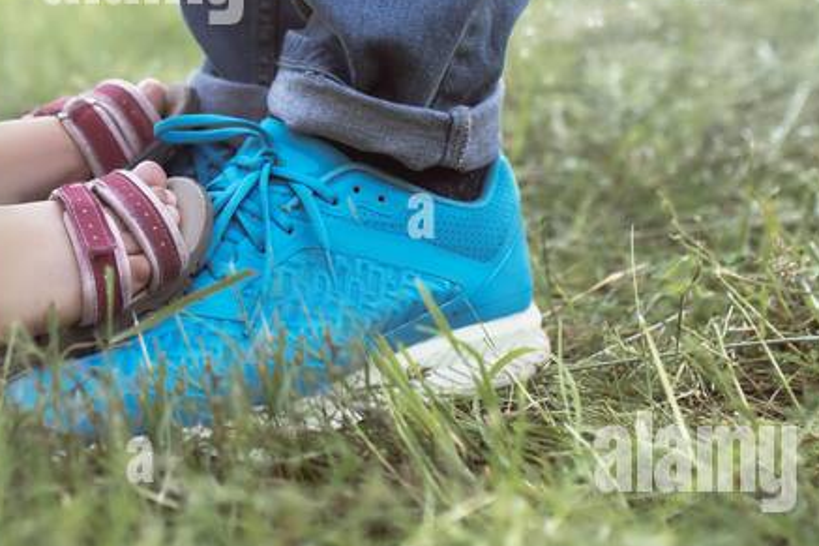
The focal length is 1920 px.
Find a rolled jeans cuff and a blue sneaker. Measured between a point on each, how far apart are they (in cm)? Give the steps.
Rolled jeans cuff: at (387, 121), depth ≈ 100.8 cm
Blue sneaker: at (313, 295), depth ≈ 98.0 cm
Difference across the image ≈ 9.8 cm
Depth difference = 100.8 - 98.0 = 2.8 cm
Distance = sqrt(difference across the image^2 + depth difference^2) = sqrt(9.8^2 + 2.8^2) = 10.2 cm
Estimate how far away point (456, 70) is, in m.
1.02
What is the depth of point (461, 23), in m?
0.99
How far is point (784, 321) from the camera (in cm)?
106.4
